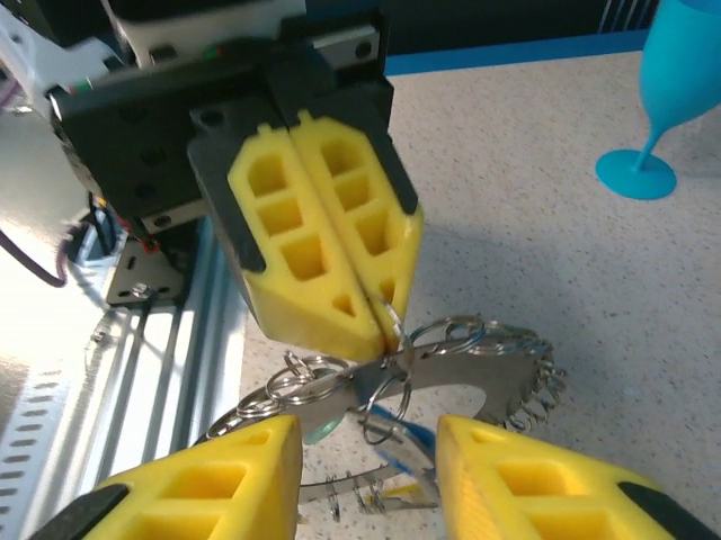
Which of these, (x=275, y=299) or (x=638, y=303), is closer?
(x=275, y=299)

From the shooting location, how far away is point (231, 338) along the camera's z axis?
36.1 cm

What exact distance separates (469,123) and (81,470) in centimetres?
49.4

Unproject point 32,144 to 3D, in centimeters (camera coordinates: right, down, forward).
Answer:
(-41.6, -16.4, 55.0)

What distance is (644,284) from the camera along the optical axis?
1.189 ft

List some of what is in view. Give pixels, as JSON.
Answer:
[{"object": "large thin grey metal keyring", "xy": [452, 360]}, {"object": "blue tag", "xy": [389, 434]}, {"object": "pale teal tag", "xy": [325, 430]}]

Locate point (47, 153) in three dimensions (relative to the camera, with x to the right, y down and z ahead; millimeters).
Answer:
(-386, -149, 536)

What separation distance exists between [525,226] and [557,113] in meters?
0.19

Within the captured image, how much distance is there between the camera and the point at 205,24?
12.5 centimetres

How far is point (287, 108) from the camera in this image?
0.385ft

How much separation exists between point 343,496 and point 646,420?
211mm

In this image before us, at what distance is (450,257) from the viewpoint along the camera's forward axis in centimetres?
39.4

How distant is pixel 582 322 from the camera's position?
0.35 metres

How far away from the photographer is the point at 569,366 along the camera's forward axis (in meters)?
0.33

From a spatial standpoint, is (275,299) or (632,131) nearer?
(275,299)

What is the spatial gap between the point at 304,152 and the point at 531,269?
1.020ft

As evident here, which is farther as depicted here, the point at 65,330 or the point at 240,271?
the point at 65,330

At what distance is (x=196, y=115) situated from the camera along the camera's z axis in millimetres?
116
